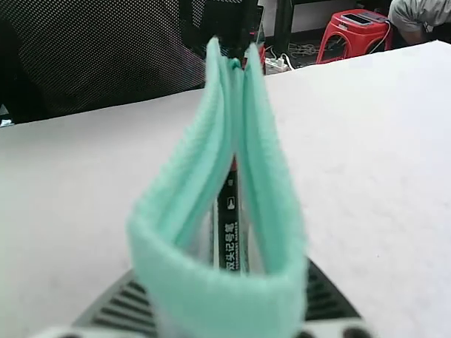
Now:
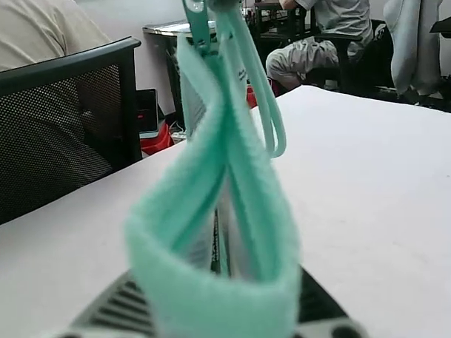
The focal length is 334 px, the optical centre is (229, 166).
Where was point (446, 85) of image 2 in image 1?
out of view
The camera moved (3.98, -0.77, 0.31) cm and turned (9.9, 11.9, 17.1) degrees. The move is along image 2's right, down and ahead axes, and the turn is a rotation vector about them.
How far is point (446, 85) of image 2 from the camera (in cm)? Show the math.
Match in image 1: out of view, so can't triangulate
Depth by eye ≈ 153.3 cm
